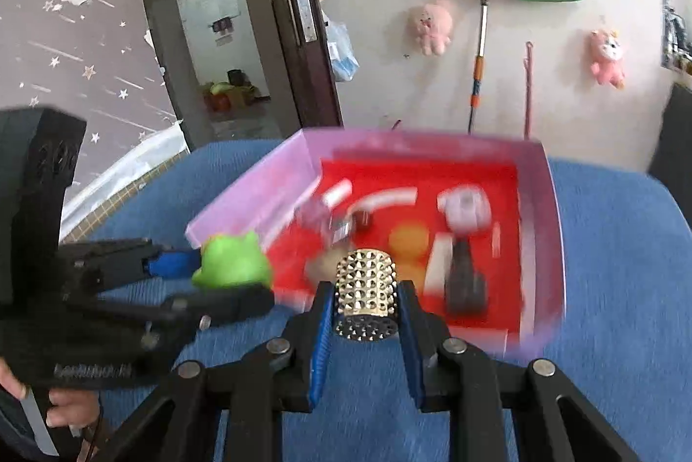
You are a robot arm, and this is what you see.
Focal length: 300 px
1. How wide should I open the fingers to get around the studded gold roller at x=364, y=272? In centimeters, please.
2.3 cm
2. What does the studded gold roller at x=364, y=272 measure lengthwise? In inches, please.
1.5 in
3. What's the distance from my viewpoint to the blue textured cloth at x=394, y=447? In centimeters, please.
14.6 cm
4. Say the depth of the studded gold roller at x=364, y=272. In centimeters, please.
11.5 cm
